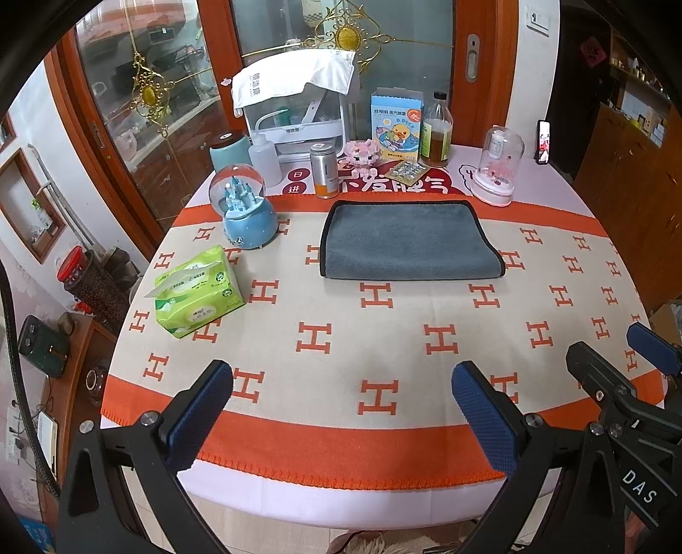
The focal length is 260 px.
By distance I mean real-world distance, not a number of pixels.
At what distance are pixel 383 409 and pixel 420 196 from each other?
431mm

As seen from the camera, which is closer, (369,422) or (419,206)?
(369,422)

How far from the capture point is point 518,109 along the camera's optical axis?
21.01 inches

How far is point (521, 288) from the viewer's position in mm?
370

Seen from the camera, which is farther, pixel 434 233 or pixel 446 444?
pixel 434 233

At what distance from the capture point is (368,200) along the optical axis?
518 mm

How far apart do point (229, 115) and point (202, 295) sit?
2.011 ft

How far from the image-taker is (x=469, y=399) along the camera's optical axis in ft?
0.301

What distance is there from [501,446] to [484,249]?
40.4 centimetres

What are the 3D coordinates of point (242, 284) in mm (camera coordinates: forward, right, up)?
(421, -163, 8)

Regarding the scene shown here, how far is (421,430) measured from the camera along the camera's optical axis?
27.2 centimetres

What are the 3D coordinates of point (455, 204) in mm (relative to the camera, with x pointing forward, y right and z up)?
(469, 231, 168)

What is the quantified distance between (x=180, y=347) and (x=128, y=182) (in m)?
1.036

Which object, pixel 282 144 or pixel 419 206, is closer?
pixel 419 206

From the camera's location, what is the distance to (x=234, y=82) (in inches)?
17.68

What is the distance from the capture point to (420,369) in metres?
0.317

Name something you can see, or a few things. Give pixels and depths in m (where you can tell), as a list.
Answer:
- grey towel (407, 243): 0.428 m
- pink-based glass dome (498, 166)
- blue snow globe (247, 209): 0.416 m
- green tissue pack (196, 289): 0.343 m
- metal can (326, 170): 0.483 m
- bench (383, 341): 0.346 m

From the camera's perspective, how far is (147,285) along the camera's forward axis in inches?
17.45
